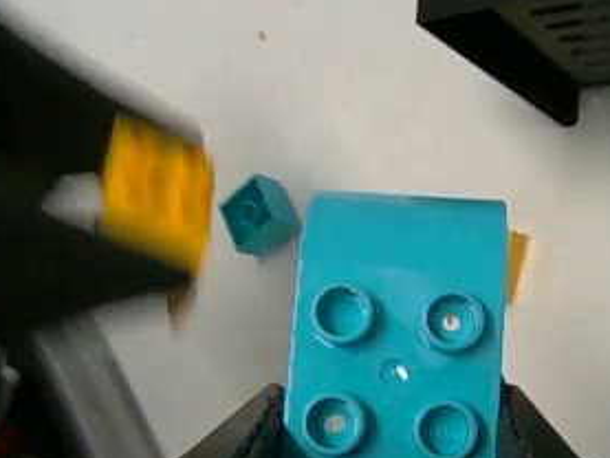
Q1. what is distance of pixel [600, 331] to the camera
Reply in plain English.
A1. The z-distance from the camera to pixel [600, 331] is 0.365 m.

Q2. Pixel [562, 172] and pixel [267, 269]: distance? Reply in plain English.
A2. The distance separating pixel [562, 172] and pixel [267, 269] is roughly 0.181 m.

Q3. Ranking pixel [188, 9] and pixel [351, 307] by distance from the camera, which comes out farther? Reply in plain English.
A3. Ranking pixel [188, 9] and pixel [351, 307] by depth, the farther comes out as pixel [188, 9].

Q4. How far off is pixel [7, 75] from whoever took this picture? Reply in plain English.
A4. In camera coordinates, pixel [7, 75] has a depth of 0.287 m.

